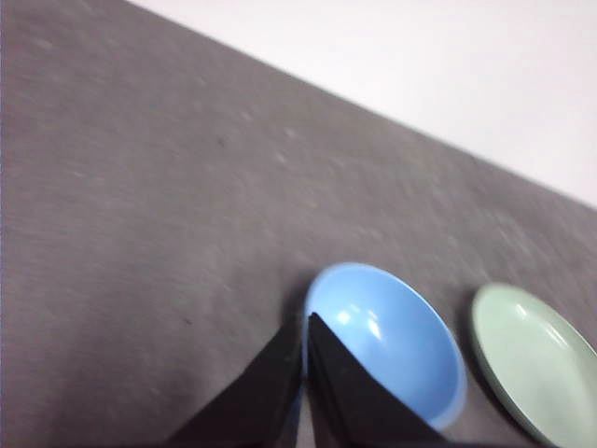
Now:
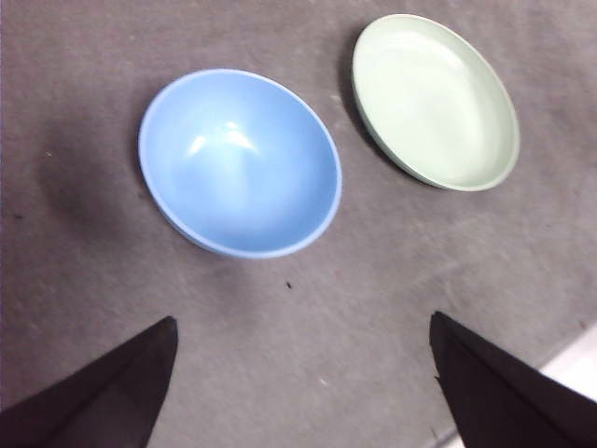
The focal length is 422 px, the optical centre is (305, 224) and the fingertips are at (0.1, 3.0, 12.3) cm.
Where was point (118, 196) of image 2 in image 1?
[263, 336]
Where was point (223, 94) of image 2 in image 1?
[375, 289]
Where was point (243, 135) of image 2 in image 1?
[379, 328]
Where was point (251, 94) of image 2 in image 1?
[397, 298]
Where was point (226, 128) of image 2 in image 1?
[367, 315]
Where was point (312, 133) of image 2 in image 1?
[442, 348]
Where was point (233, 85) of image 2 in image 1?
[385, 285]
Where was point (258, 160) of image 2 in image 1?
[386, 352]
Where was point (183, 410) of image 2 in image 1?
out of view
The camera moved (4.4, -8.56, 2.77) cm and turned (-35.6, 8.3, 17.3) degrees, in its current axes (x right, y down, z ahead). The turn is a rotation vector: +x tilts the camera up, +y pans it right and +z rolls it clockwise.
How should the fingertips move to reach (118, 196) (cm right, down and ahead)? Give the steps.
Same point in image 1: (263, 336)
Lens distortion: small
With the camera's turn undone = (263, 336) rotated by (35.6, -8.3, -17.3) degrees = (193, 86)
Shift in y = 86 - 196 = -110 px
Pixels from centre = 86 - 224 = -138 px
Depth = (focal length * move down - pixels from centre * move ahead) / shift = (422 * (-8.56) - (-138) * 2.77) / (-110) = (-3612.32 - (-382.26)) / (-110) = -3230.06 / (-110) = 29.4 cm
Right of the camera = (x - centre x) * depth / focal length = (118 - 305) * 29.4 / 422 = -13.0 cm
Down from the camera = (y - centre y) * depth / focal length = (196 - 224) * 29.4 / 422 = -2.0 cm
Offset = (right, down, depth) - fingertips = (-13.0, -2.0, 29.4) - (0.1, 3.0, 12.3) = (-13.1, -5.0, 17.1) cm
Between the fingers? no
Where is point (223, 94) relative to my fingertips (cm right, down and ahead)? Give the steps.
Same point in image 1: (375, 289)
Lens distortion: small
With the camera's turn undone = (375, 289) rotated by (35.6, -8.3, -17.3) degrees = (291, -2)
Shift in y = -2 - 94 = -96 px
Pixels from centre = -2 - 224 = -226 px
Depth = (focal length * move down - pixels from centre * move ahead) / shift = (422 * (-8.56) - (-226) * 2.77) / (-96) = (-3612.32 - (-626.02)) / (-96) = -2986.3 / (-96) = 31.1 cm
Right of the camera = (x - centre x) * depth / focal length = (223 - 305) * 31.1 / 422 = -6.0 cm
Down from the camera = (y - centre y) * depth / focal length = (94 - 224) * 31.1 / 422 = -9.6 cm
Offset = (right, down, depth) - fingertips = (-6.0, -9.6, 31.1) - (0.1, 3.0, 12.3) = (-6.1, -12.6, 18.8) cm
Between the fingers? no
